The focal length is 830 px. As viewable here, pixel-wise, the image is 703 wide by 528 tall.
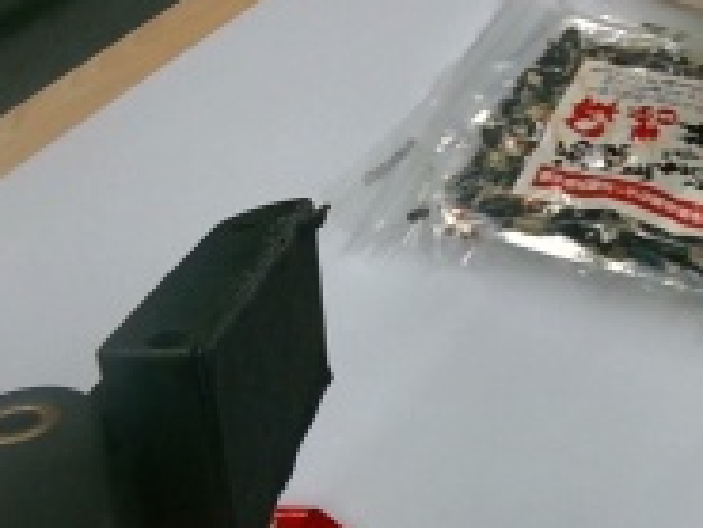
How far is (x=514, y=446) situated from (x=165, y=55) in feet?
1.096

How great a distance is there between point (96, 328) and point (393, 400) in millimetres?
136

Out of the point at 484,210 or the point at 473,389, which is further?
the point at 484,210

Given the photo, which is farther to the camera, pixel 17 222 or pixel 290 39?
pixel 290 39

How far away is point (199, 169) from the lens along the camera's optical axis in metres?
0.426

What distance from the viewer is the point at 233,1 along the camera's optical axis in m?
0.545

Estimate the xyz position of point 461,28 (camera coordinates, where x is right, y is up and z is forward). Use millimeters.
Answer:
(63, 131, 462)

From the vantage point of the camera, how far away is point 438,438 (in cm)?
30.0

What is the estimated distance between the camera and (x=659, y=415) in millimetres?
284

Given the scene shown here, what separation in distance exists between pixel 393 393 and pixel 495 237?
0.078 metres

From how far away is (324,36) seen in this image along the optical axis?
1.575 feet

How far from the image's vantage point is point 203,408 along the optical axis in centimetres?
7.8

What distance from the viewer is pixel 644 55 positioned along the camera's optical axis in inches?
15.50

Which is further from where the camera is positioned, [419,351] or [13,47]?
[13,47]

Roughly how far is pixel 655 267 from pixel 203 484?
0.265m

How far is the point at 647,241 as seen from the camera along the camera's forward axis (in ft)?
1.030

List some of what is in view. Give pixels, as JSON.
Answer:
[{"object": "clear bag", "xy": [682, 157]}]

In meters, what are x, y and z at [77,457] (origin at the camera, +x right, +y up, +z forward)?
(-0.022, -0.016, 0.073)
